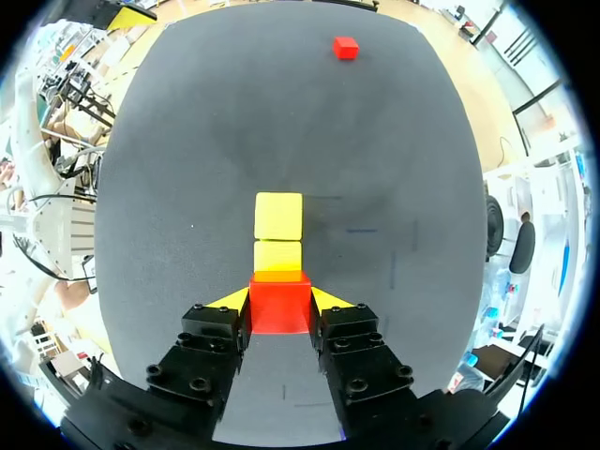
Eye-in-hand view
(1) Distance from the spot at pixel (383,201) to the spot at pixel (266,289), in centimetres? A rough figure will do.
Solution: 18
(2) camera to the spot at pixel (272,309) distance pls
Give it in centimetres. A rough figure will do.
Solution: 10
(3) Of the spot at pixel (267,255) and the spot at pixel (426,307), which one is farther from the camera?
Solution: spot at pixel (426,307)
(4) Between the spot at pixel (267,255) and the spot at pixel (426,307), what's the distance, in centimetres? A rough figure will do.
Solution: 23
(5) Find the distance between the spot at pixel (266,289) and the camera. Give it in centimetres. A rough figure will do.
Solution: 9
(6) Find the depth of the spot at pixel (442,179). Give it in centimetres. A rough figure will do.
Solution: 21
